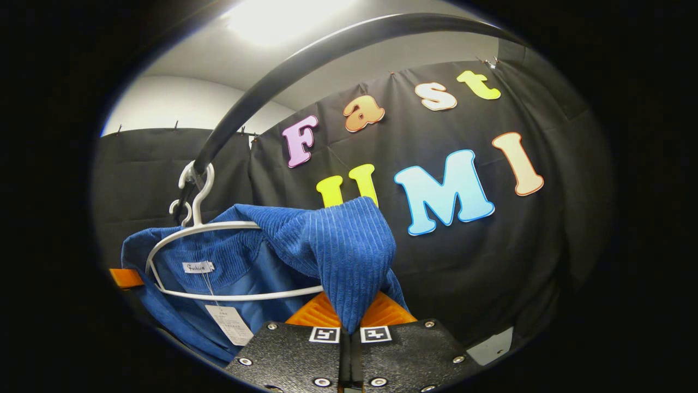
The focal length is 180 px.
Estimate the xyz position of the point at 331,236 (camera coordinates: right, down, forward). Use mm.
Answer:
(-11, 23, 99)

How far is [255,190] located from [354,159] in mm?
670

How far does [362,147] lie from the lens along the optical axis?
0.742m

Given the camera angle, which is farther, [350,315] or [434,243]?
[434,243]

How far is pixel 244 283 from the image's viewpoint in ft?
0.449

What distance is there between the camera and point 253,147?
1.081 meters

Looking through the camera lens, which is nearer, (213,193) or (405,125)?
(405,125)

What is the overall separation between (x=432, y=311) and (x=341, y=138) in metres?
1.004

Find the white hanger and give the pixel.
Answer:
(229, 262)

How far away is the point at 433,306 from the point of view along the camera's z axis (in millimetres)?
551

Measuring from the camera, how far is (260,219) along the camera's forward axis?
0.133 m

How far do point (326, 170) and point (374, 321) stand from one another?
78.7 cm

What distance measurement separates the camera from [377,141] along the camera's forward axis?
709 mm

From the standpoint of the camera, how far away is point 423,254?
596 mm

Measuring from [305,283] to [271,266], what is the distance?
4.0 centimetres

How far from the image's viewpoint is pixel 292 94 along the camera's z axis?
2.058 m

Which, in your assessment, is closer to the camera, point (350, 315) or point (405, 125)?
point (350, 315)

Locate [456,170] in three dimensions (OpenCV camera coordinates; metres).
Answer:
(0.392, -0.129, 0.547)
